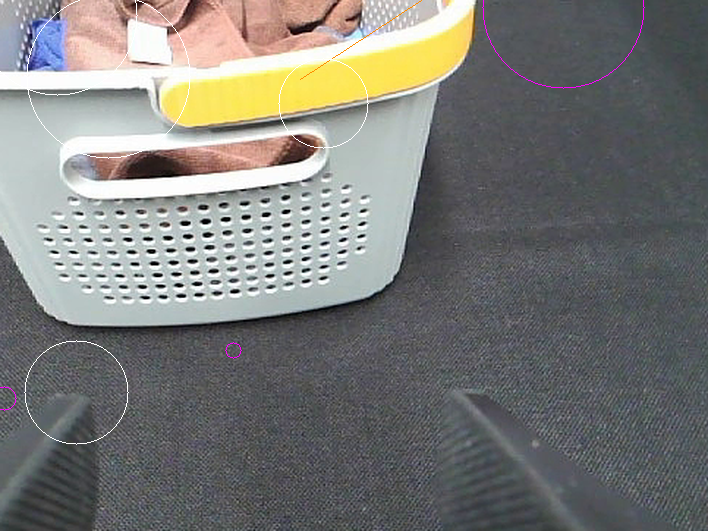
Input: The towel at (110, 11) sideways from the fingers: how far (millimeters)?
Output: Left by 96 mm
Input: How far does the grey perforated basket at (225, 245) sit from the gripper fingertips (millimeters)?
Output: 264 mm
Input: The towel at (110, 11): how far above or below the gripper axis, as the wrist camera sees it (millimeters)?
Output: Up by 53 mm
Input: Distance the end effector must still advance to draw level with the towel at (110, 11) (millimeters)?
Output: 408 mm
